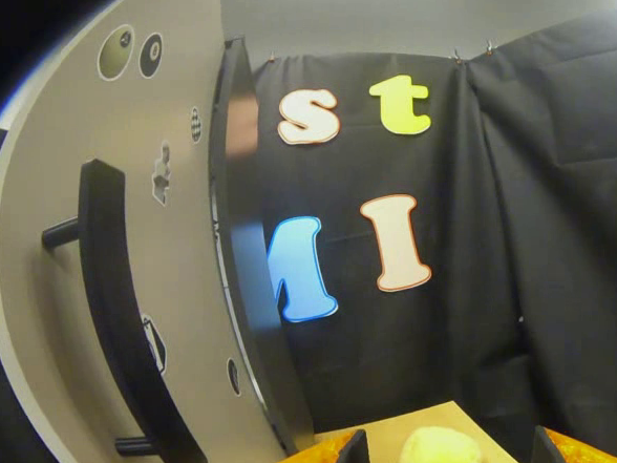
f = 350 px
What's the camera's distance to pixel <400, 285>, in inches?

37.2

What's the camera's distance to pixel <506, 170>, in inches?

34.3

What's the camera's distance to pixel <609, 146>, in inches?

22.1

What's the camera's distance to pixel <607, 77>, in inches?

21.6

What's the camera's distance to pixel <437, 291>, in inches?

37.4

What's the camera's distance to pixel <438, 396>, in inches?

34.9

